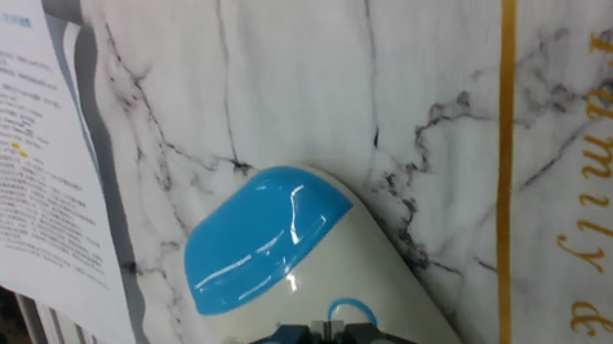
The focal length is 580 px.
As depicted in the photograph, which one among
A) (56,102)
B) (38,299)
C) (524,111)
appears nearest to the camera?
(524,111)

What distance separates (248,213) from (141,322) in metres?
0.217

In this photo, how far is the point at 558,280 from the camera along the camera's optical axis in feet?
0.789

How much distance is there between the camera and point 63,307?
54.8 centimetres

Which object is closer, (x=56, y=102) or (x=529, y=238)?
(x=529, y=238)

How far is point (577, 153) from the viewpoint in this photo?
216 millimetres

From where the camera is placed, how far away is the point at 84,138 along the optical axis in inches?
15.69

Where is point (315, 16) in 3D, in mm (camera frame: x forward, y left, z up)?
(262, -4, 70)

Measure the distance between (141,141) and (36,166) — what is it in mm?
141

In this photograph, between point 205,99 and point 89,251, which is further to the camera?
point 89,251

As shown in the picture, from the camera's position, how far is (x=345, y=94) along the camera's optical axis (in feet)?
0.883

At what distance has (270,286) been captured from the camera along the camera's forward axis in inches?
12.00

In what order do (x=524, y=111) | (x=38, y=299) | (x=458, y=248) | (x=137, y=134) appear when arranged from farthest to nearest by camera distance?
1. (x=38, y=299)
2. (x=137, y=134)
3. (x=458, y=248)
4. (x=524, y=111)

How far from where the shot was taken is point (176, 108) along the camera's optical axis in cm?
34.5

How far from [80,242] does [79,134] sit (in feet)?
0.368

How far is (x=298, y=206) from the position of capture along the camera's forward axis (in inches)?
11.21

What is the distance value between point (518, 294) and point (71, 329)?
45.1 cm

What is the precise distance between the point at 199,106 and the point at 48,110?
0.490 ft

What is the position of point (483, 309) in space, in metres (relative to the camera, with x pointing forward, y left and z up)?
(0.269, -0.083, -0.065)

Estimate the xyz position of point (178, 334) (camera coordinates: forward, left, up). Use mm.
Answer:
(449, 96, -123)

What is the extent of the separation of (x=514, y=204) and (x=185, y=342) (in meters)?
0.298

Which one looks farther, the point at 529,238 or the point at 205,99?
the point at 205,99

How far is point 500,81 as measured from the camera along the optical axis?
0.223m
